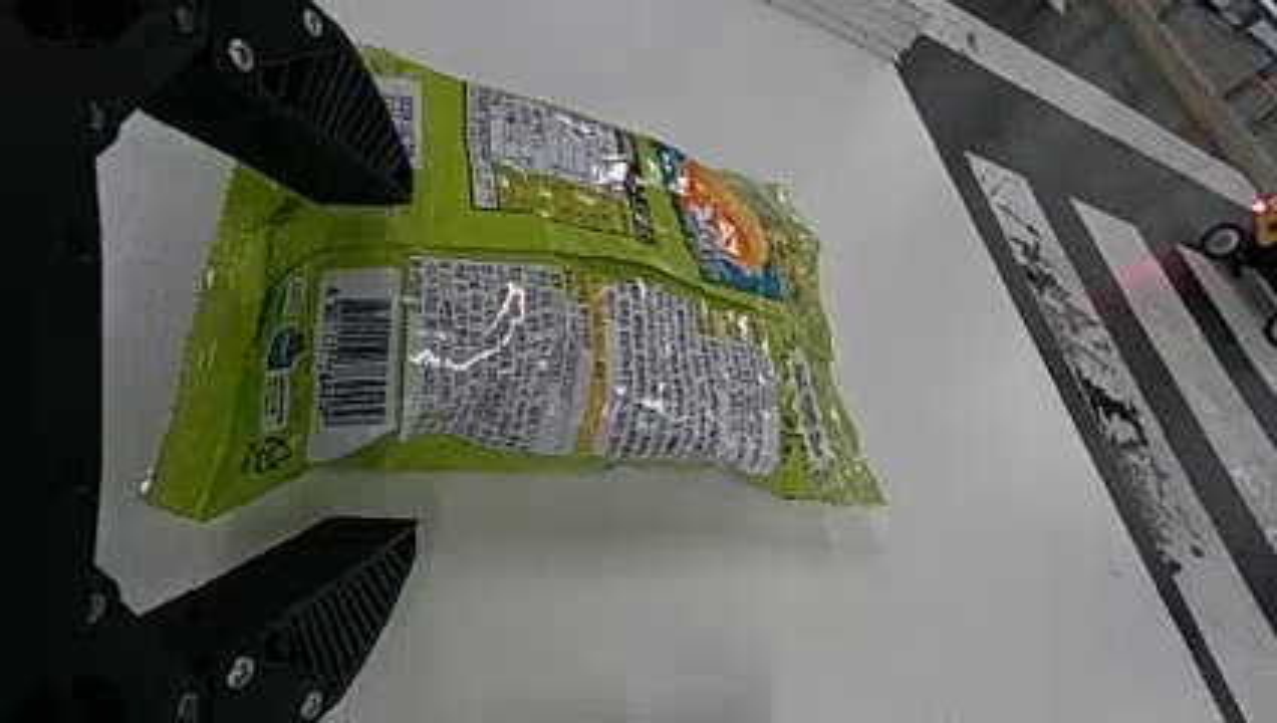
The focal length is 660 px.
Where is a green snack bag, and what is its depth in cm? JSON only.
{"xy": [555, 320], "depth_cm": 18.8}
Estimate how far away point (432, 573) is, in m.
0.190
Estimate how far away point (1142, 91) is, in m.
4.870
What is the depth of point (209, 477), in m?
0.157
